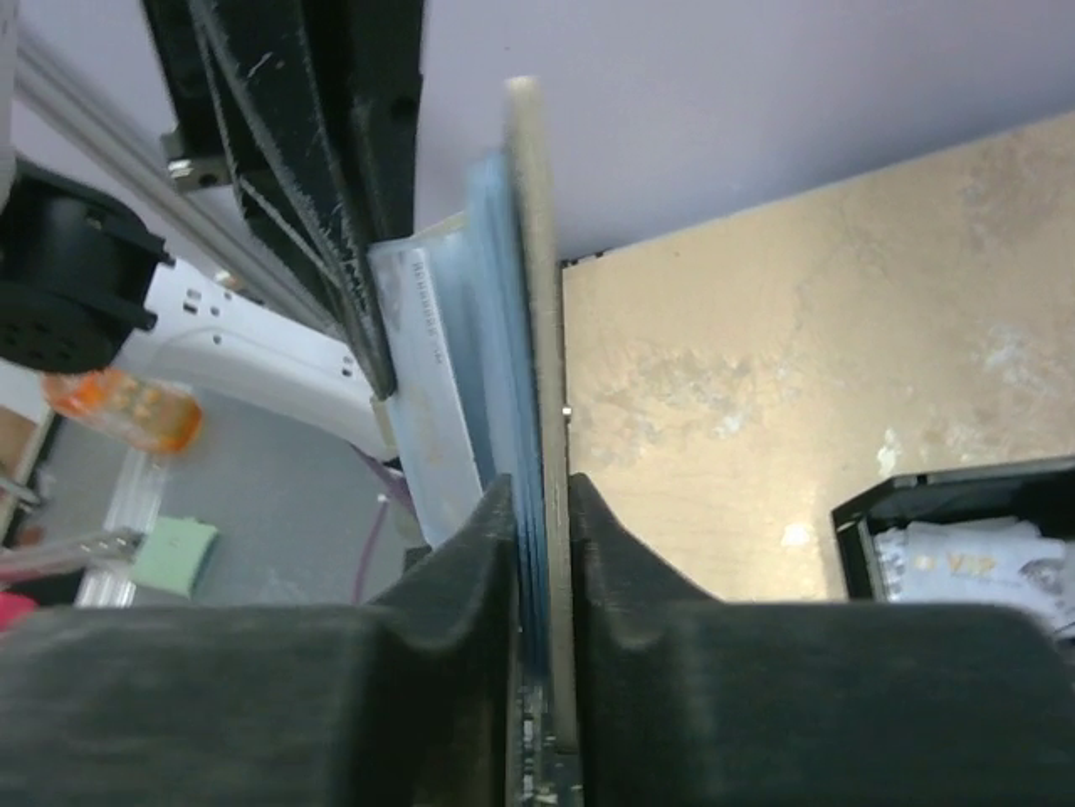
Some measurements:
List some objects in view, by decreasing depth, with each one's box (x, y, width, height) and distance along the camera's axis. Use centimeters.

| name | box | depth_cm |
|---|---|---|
| green sponge | [129, 518, 89, 79] | 72.8 |
| white plastic packet | [875, 520, 195, 110] | 41.4 |
| black tray | [831, 457, 244, 143] | 39.7 |

